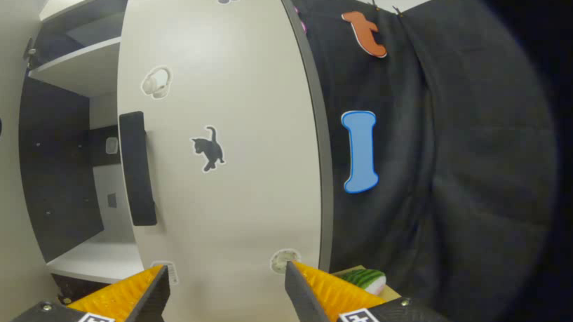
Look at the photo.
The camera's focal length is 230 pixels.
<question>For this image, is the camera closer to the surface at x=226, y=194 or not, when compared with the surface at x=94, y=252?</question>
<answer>yes</answer>
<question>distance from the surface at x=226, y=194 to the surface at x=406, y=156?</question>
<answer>From the surface at x=226, y=194 to the surface at x=406, y=156 it is 0.721m.</answer>
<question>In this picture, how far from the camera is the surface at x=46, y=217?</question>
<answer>The distance from the camera to the surface at x=46, y=217 is 0.224m.</answer>
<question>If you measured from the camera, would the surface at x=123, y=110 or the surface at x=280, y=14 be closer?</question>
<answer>Of the surface at x=280, y=14 and the surface at x=123, y=110, the one nearer the lens is the surface at x=123, y=110.</answer>
